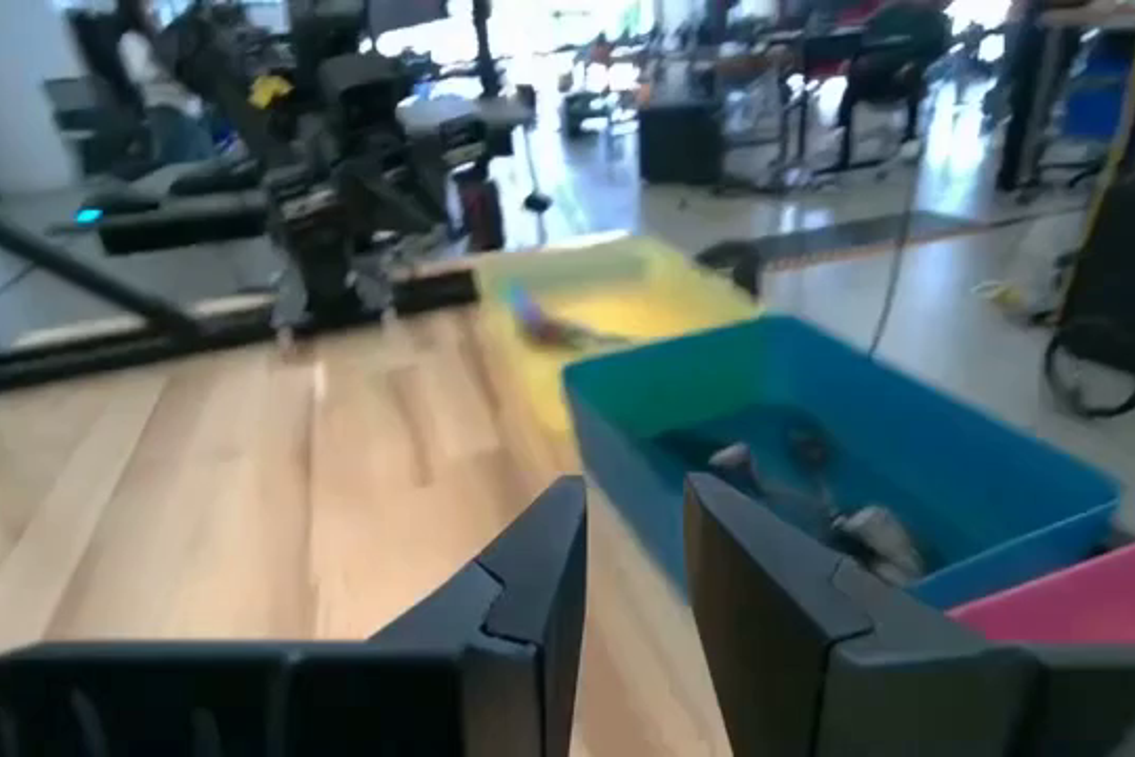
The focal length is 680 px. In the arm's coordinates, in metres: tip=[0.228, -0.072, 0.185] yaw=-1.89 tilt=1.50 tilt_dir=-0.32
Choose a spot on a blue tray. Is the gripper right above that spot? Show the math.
Blue tray: at (1005, 505)
Going straight down, the gripper lands: below the picture
Offset right in the picture ~ 0.204 m
Offset up in the picture ~ 0.206 m
Picture right, in the arm's axes = (cos(yaw), sin(yaw)) = (cos(-1.89), sin(-1.89)) = (-0.314, -0.949)
Picture up, in the arm's axes = (-sin(yaw), cos(yaw)) = (0.949, -0.314)
Move = offset right * picture right + offset up * picture up = 0.204 * (-0.314, -0.949) + 0.206 * (0.949, -0.314) = (0.131, -0.258) m
Target = tip + move = (0.228, -0.072) + (0.131, -0.258) = (0.359, -0.330) m
Distance to move = sqrt(0.131**2 + (-0.258)**2) = 0.289 m
Lined up (within 0.02 m)? 0.289 >= 0.02, so no
